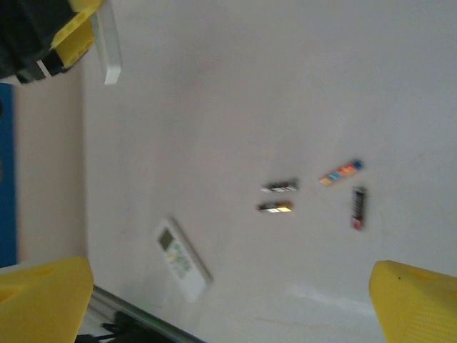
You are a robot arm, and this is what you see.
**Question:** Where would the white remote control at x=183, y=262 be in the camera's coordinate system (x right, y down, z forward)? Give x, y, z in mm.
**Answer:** (-69, 143, 439)

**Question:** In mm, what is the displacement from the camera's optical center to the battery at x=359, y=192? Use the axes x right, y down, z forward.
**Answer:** (131, 21, 276)

